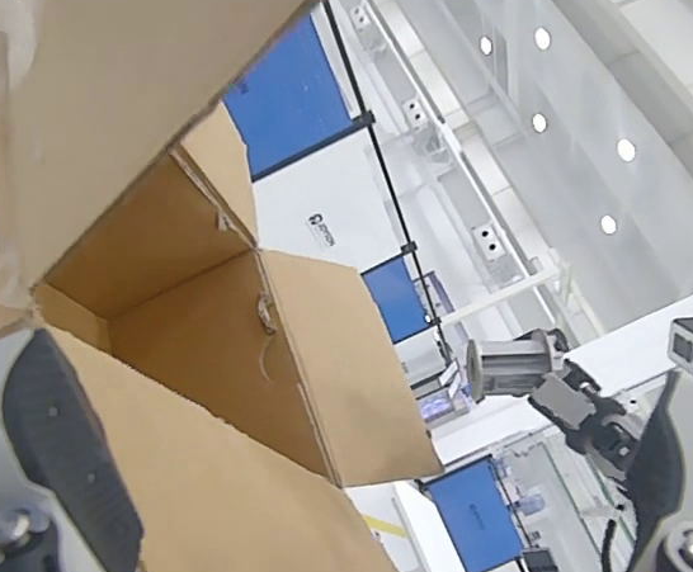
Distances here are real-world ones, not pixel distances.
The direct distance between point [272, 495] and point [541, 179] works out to 703 centimeters.
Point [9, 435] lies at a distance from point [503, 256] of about 690 centimeters.
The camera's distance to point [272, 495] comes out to 27 centimeters.
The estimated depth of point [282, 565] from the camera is 23 centimeters.
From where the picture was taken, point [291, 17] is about 13 centimeters away.
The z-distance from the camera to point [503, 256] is 674 centimeters.
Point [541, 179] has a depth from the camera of 682 centimeters.
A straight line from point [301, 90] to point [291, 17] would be 316 centimeters long.
